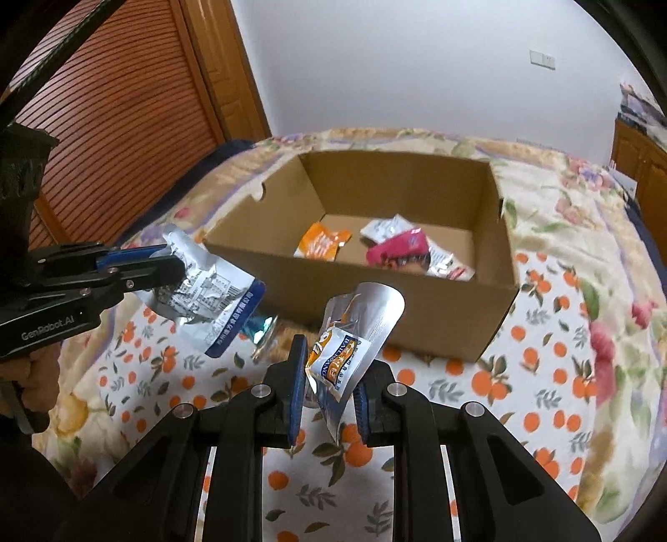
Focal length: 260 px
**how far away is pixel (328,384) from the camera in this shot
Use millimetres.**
92 mm

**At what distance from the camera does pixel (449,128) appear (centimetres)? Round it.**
129 cm

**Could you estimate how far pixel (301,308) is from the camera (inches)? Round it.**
11 in

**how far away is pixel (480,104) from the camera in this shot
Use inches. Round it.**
42 in

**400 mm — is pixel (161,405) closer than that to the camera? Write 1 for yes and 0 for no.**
1

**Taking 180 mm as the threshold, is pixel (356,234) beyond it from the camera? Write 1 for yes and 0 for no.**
1

